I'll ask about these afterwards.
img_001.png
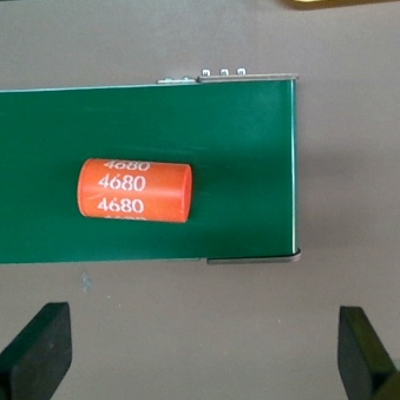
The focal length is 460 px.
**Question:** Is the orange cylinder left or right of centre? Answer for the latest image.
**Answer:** left

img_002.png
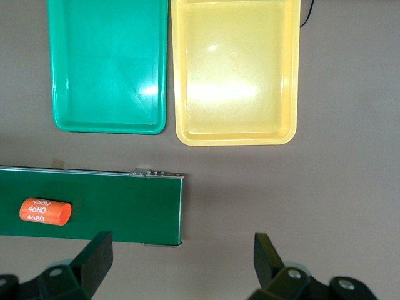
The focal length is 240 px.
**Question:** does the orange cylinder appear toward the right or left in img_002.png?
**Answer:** left

